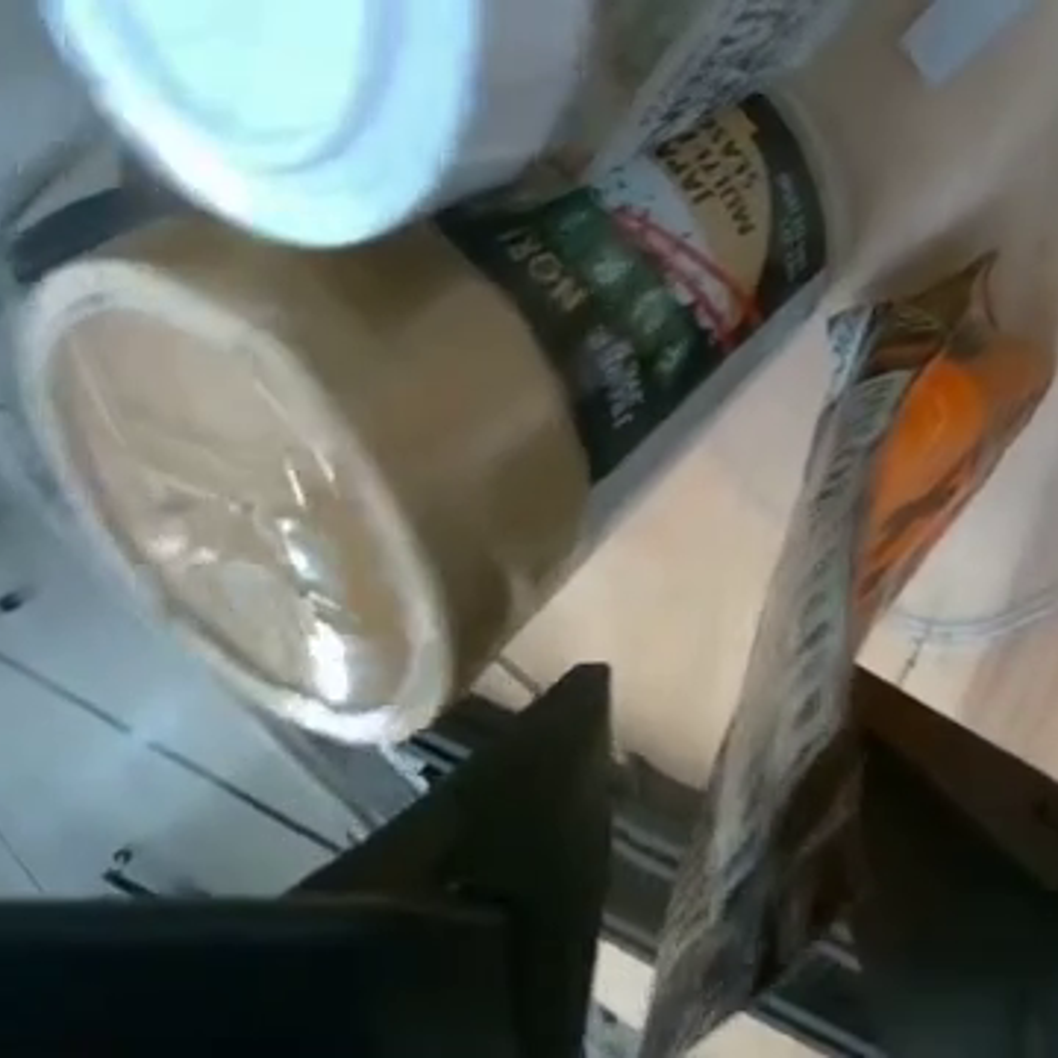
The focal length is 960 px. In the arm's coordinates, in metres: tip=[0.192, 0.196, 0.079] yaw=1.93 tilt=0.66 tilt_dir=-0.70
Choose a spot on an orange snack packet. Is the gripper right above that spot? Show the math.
Orange snack packet: pixel (821, 630)
Spot straight below the gripper: (980, 383)
Error right in the picture ≈ 0.016 m (measured parallel to the ground, though from here the point appears left of the landing spot)
Error up in the picture ≈ 0.030 m (measured parallel to the ground, though from here the point appears below the landing spot)
Picture right, in the arm's axes = (cos(yaw), sin(yaw)) = (cos(1.93), sin(1.93)) = (-0.352, 0.936)
Picture up, in the arm's axes = (-sin(yaw), cos(yaw)) = (-0.936, -0.352)
Move = error right · picture right + error up · picture up = 0.016 · (-0.352, 0.936) + 0.030 · (-0.936, -0.352) = (-0.034, 0.004) m
Target = tip + move = (0.192, 0.196) + (-0.034, 0.004) = (0.158, 0.200) m
Distance to move = √((-0.034)² + 0.004²) = 0.034 m
Lined up (within 0.02 m)? 0.034 ≥ 0.02, so no
